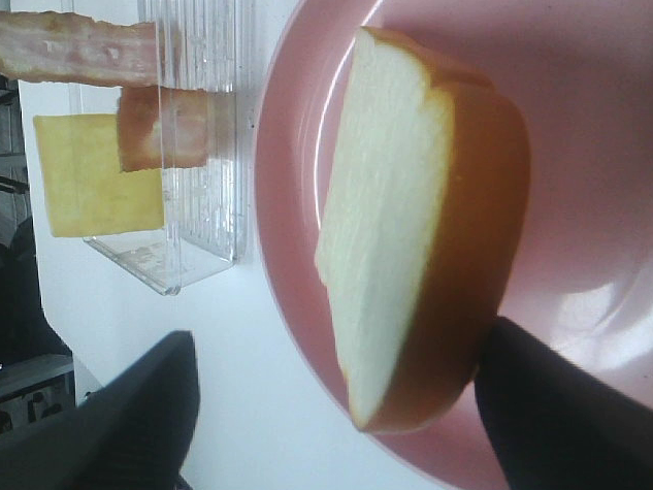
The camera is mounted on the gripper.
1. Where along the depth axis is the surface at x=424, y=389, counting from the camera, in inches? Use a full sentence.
The distance from the camera to the surface at x=424, y=389 is 4.4 inches.
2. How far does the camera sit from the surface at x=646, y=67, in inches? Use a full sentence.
Looking through the camera, the surface at x=646, y=67 is about 5.8 inches away.
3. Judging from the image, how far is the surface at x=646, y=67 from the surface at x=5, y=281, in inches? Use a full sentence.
A straight line from the surface at x=646, y=67 to the surface at x=5, y=281 would be 88.6 inches long.
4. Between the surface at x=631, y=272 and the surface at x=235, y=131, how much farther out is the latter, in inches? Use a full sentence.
The depth gap between the surface at x=631, y=272 and the farther surface at x=235, y=131 is 5.7 inches.
